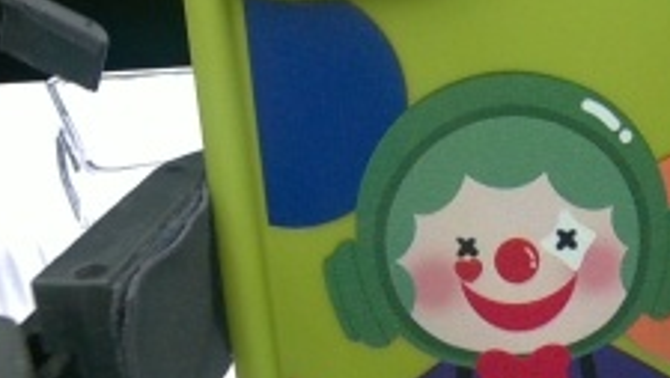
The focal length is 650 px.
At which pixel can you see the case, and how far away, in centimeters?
[495,141], 7.5 centimeters

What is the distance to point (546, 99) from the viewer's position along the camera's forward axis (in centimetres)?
7.3

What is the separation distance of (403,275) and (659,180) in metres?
0.033

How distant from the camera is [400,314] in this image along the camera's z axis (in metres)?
0.083

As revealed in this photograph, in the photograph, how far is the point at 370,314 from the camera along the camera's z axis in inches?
3.29

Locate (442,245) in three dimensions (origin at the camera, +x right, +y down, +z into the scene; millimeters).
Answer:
(13, 7, 79)

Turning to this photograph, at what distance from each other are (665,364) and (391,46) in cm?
5.3

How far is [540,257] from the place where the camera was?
7.8 centimetres

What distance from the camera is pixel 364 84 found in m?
0.076

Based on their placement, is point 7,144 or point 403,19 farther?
point 7,144

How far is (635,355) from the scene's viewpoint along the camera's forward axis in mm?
79

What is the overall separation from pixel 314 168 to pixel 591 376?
1.74 inches

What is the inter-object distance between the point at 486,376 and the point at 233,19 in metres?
0.055

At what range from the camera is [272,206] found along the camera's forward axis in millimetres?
82

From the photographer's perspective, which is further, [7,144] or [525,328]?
[7,144]

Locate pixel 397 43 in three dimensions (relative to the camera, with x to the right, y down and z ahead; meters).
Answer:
(0.007, -0.017, 0.075)

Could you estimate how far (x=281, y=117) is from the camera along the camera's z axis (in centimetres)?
7.9
